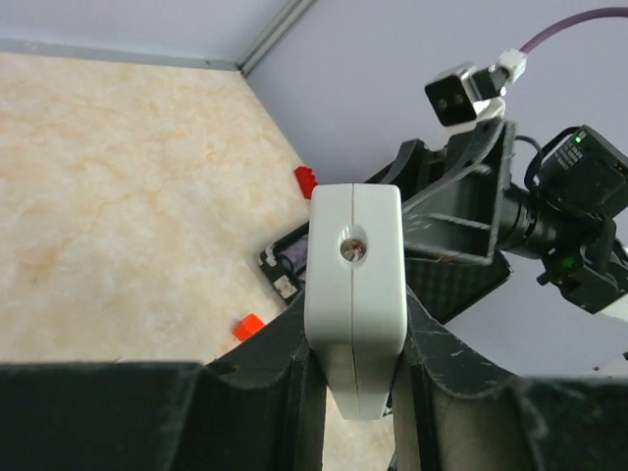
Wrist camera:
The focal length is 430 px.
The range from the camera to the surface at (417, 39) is 0.773m.
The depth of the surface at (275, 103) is 0.951m.
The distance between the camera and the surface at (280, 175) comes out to 0.794m.
